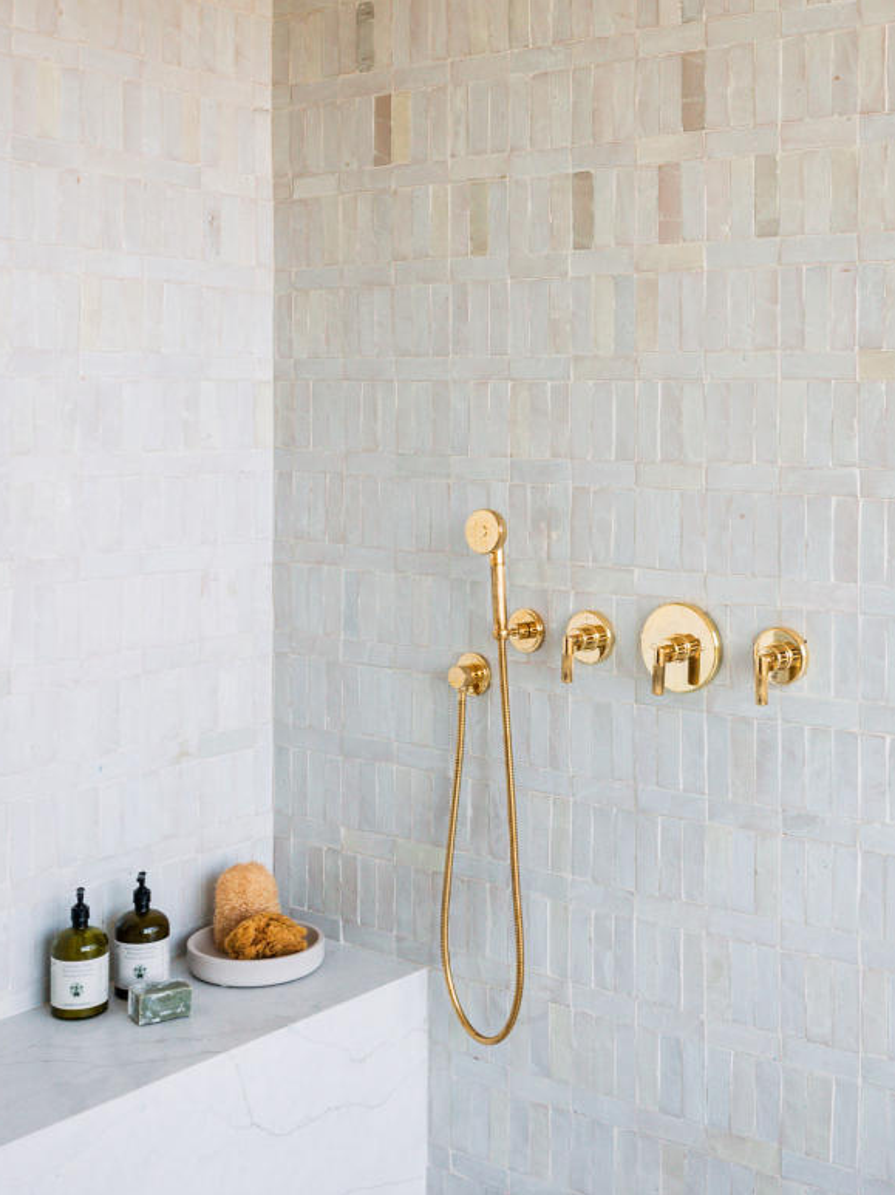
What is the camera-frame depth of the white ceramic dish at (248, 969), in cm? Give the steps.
Edge pixels: (185, 958), (324, 958)
Physical span parallel to the image plane ≈ 22.1 cm
Span in pixels = 324 - 185 = 139 px
Focal length ≈ 1600 px
Distance from the camera = focal length × physical span / span in pixels = 1600 × 22.1 / 139 = 254.4 cm
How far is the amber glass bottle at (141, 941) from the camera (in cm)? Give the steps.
Edge pixels: (141, 872), (141, 985)
Physical span parallel to the image plane ≈ 17.4 cm
Span in pixels = 985 - 872 = 113 px
Distance from the camera = focal length × physical span / span in pixels = 1600 × 17.4 / 113 = 246.4 cm
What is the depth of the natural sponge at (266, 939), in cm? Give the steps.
Edge pixels: (224, 938), (310, 938)
Physical span parallel to the image plane ≈ 13.8 cm
Span in pixels = 310 - 224 = 86 px
Distance from the camera = focal length × physical span / span in pixels = 1600 × 13.8 / 86 = 256.7 cm
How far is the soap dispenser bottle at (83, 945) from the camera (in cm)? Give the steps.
Edge pixels: (79, 887), (79, 1020)
Physical span parallel to the image plane ≈ 20.1 cm
Span in pixels = 1020 - 887 = 133 px
Distance from the camera = focal length × physical span / span in pixels = 1600 × 20.1 / 133 = 241.8 cm
